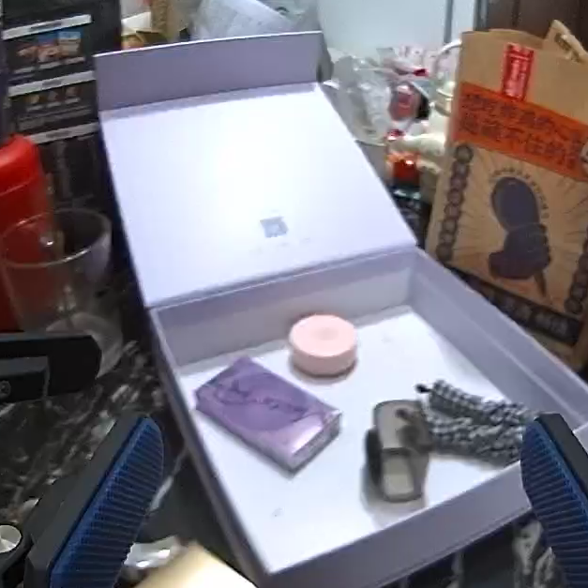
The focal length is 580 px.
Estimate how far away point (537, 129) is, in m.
0.378
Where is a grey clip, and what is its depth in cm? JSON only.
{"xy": [399, 462], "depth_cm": 30.4}
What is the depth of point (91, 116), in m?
0.489
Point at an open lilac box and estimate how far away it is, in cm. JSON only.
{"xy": [551, 373], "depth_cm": 35.7}
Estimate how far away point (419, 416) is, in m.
0.325
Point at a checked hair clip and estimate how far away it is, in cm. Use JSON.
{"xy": [472, 420], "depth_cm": 36.8}
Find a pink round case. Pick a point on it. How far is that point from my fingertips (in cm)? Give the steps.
Where the fingertips would meet: pixel (347, 421), depth ~ 12.9 cm
Pink round case: pixel (324, 345), depth ~ 41.6 cm
Ahead = object depth - fingertip depth = 41.6 - 12.9 = 28.7 cm
Right of the fingertips ~ -1.4 cm
Down from the fingertips ~ 2.3 cm
Straight-line distance = sqrt(ahead**2 + right**2 + down**2) = sqrt(28.7**2 + (-1.4)**2 + 2.3**2) = 28.8 cm
